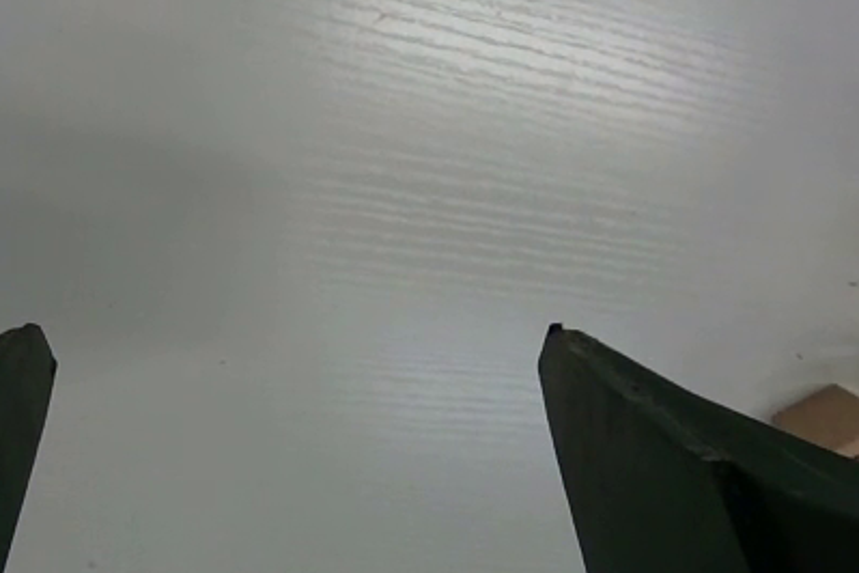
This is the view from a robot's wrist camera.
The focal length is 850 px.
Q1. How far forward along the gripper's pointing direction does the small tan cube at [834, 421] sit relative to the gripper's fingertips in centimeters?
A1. About 6.5 centimeters.

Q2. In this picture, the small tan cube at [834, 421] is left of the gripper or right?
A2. Right.

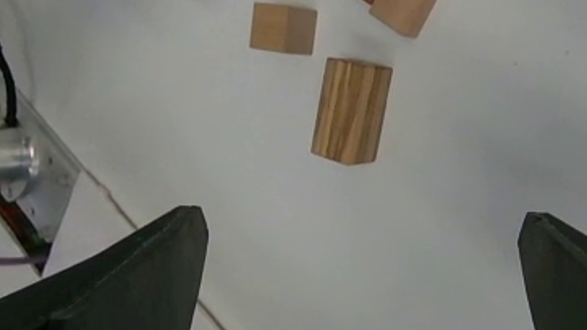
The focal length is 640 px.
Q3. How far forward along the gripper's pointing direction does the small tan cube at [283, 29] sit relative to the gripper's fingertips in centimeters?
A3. About 22.8 centimeters.

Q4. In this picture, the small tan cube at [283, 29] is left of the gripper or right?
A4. Left.

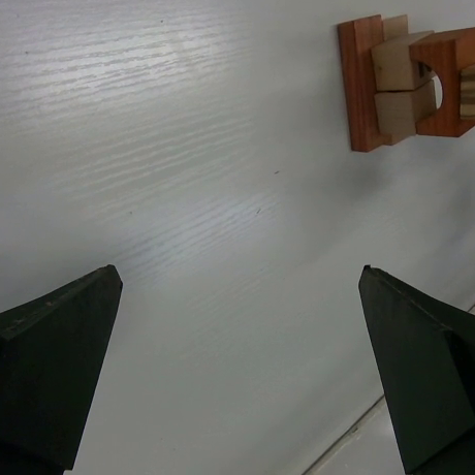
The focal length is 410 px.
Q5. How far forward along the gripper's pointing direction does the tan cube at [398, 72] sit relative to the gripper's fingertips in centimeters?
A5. About 16.7 centimeters.

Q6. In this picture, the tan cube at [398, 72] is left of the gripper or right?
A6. Right.

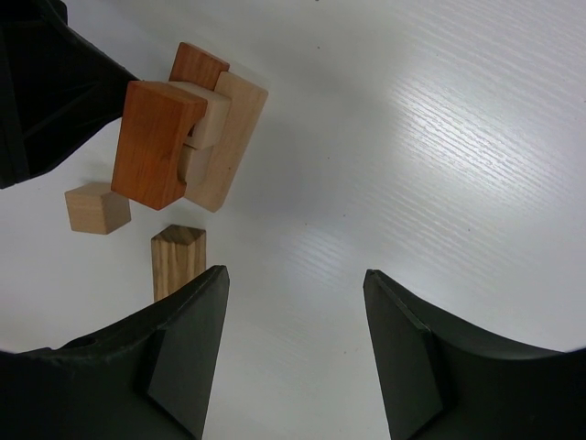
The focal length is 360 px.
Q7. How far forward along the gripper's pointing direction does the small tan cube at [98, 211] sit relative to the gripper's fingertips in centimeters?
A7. About 9.2 centimeters.

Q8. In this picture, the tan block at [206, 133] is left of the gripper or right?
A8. Left.

